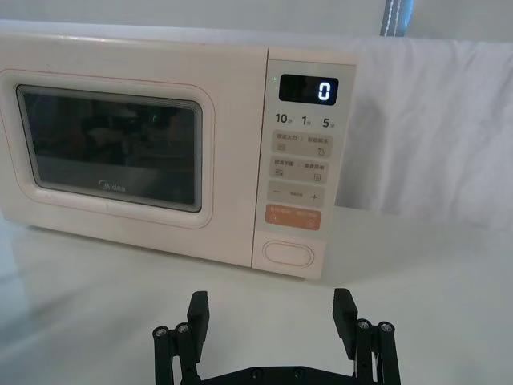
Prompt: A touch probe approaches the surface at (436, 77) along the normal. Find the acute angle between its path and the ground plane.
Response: 1 deg

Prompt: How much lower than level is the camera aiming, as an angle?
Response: 23 deg

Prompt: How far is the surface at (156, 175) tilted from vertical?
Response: 1 deg

